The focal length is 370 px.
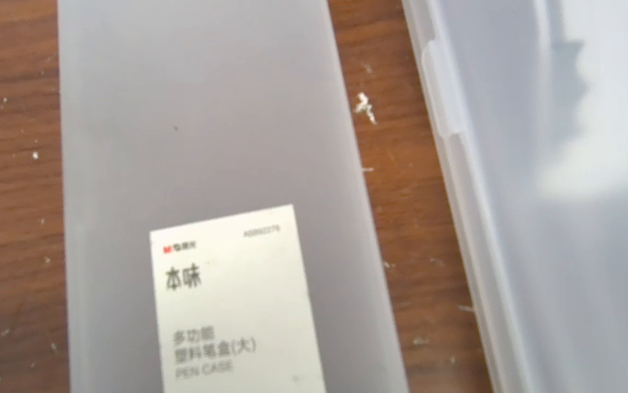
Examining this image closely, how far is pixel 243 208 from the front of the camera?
0.086 meters

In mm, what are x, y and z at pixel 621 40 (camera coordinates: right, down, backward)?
(80, -39, -118)

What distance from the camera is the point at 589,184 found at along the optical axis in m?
0.109

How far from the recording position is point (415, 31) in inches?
4.71

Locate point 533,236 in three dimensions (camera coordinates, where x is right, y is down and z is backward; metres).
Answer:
(0.054, 0.010, -0.105)

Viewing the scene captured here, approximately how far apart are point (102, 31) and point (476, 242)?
11.5cm

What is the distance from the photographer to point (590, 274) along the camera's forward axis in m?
0.104

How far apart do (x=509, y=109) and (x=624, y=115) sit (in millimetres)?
29

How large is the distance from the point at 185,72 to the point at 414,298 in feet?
0.277

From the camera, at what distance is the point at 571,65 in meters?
0.115

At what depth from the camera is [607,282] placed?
104 millimetres

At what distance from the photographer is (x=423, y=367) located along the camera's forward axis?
0.101 metres

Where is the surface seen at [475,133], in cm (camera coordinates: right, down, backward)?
(4.0, -1.5, -10.6)

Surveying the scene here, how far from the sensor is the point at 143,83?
98 millimetres

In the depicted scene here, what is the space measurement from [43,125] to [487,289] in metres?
0.136

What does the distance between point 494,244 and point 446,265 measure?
13 mm

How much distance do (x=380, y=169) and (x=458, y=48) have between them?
0.035 meters

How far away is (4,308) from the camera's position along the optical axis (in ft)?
0.303
